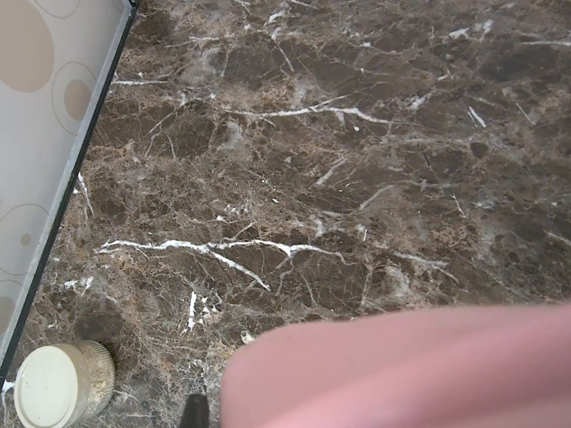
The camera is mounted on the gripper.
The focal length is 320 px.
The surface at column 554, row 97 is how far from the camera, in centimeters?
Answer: 40.3 centimeters.
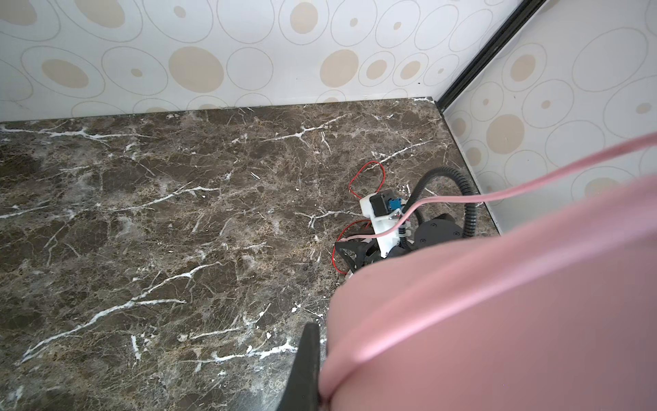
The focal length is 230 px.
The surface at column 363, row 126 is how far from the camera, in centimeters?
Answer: 67.7 centimeters.
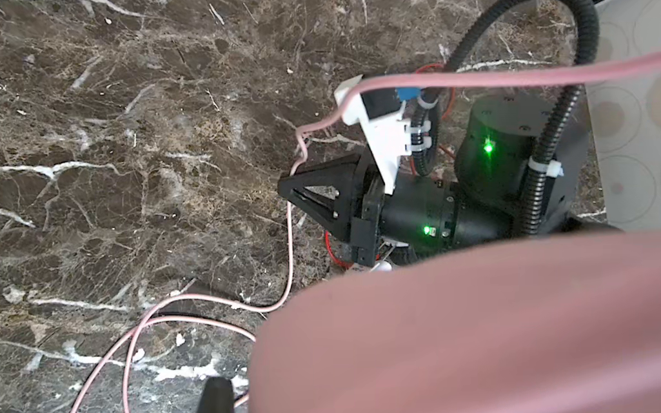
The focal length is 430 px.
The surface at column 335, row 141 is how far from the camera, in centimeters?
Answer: 52.0 centimeters.
